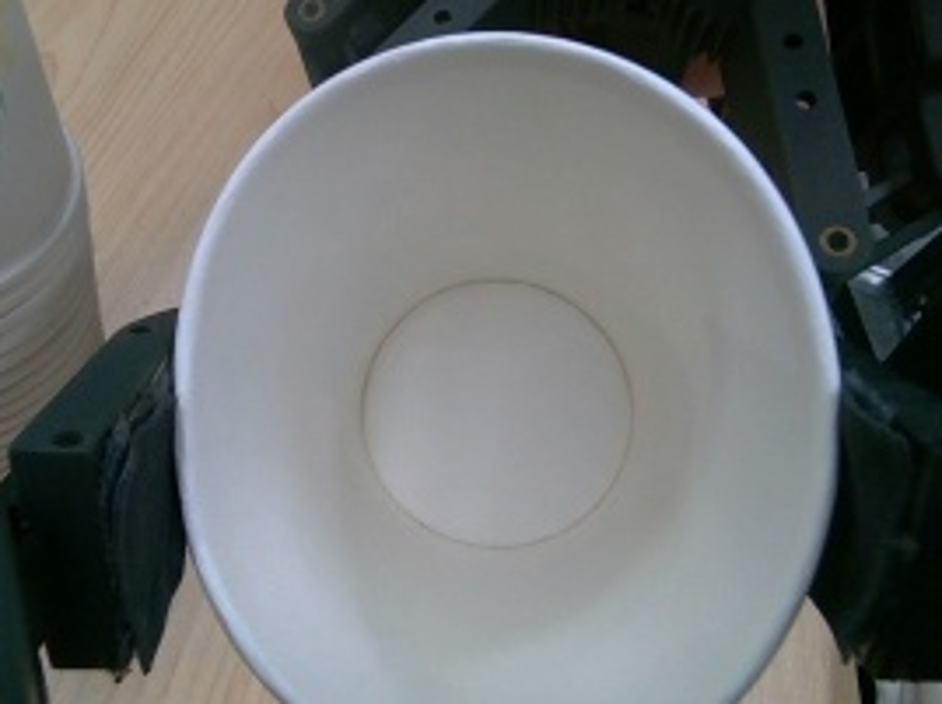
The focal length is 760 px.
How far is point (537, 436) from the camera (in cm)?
11.8
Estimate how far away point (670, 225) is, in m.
0.090
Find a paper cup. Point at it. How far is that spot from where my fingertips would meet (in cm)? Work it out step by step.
Where the fingertips would meet: at (456, 360), depth ≈ 11.2 cm
Paper cup: at (509, 366), depth ≈ 11.9 cm
Ahead = object depth - fingertip depth = 11.9 - 11.2 = 0.7 cm
Right of the fingertips ≈ 0.9 cm
Down from the fingertips ≈ 0.1 cm
Total distance = √(ahead² + right² + down²) = √(0.7² + 0.9² + 0.1²) = 1.1 cm
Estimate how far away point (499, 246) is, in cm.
11.0
